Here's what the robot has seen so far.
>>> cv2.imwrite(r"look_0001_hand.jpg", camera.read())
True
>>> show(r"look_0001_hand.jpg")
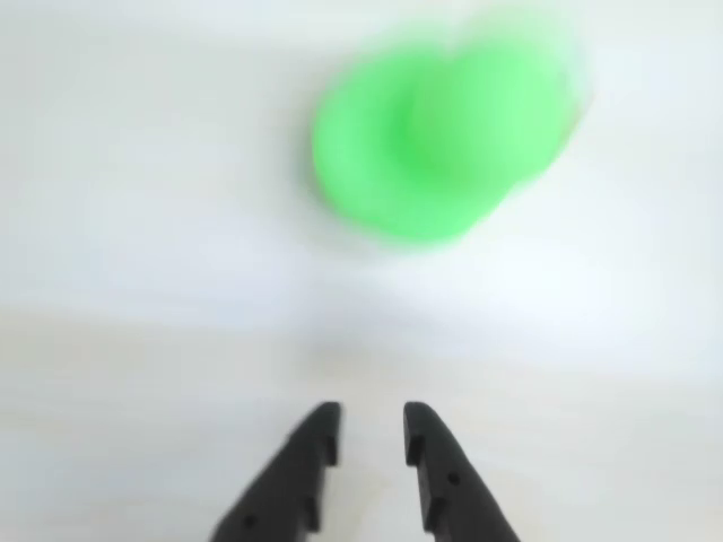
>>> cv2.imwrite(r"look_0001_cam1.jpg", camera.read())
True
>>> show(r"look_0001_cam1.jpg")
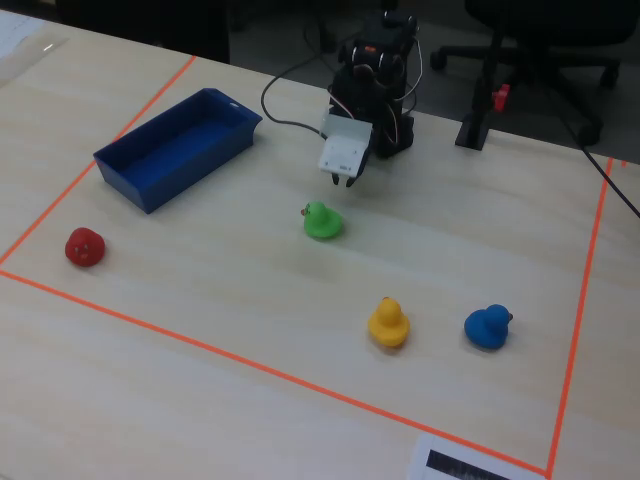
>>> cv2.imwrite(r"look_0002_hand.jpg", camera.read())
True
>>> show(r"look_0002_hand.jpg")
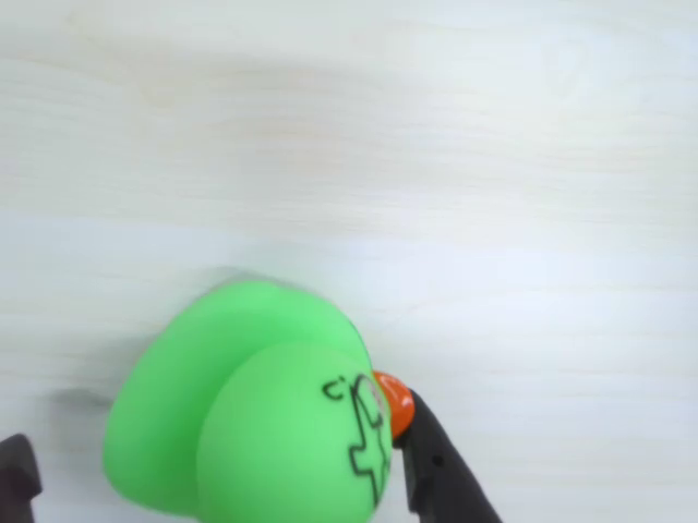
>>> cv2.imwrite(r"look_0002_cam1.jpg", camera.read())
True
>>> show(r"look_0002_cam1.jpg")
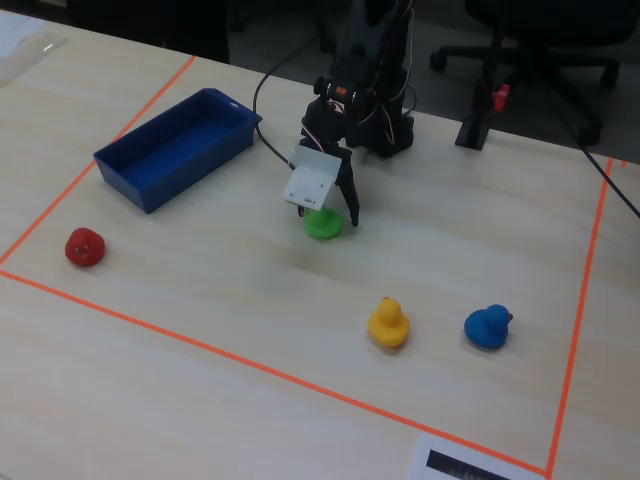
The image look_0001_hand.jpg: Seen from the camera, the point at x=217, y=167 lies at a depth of 159 millimetres.
